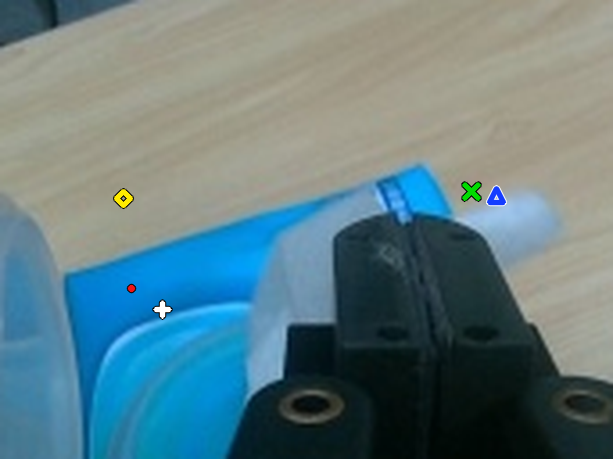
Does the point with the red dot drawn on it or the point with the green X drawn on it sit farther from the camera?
The point with the green X drawn on it

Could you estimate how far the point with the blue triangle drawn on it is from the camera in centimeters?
About 29.7 cm

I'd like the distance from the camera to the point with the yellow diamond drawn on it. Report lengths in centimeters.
About 33.5 cm

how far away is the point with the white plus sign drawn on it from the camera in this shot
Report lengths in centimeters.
About 20.3 cm

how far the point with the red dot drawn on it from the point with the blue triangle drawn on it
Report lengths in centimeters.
About 15.1 cm

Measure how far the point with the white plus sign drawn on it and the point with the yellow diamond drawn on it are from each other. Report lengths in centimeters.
About 14.2 cm

